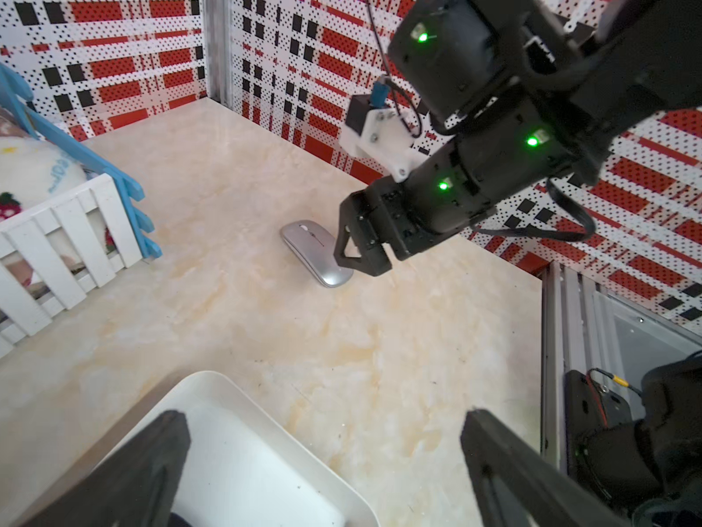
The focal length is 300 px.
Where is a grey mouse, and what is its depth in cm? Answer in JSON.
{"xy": [309, 240], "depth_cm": 38.6}
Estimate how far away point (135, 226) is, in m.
0.301
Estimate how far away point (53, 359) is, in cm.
26.1
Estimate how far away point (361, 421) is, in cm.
28.5
